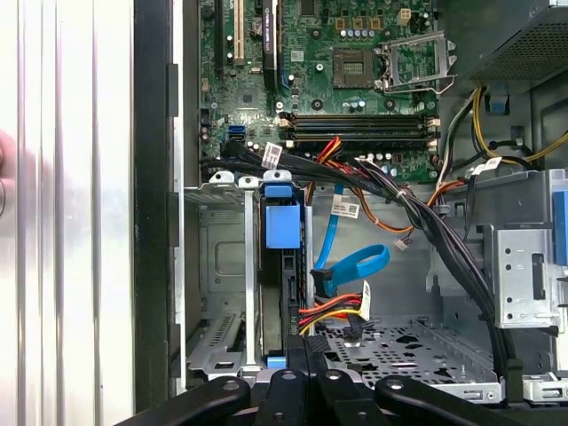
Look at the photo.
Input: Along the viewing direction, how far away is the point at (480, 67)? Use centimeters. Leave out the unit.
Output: 31.0
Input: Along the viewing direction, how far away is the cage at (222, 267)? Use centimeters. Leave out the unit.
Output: 36.9
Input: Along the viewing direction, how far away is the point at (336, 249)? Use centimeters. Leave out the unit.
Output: 37.4
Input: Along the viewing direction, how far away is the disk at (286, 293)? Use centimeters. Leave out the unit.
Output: 22.1
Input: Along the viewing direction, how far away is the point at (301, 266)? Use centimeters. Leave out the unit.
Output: 22.5
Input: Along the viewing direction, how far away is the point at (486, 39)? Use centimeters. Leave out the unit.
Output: 29.1
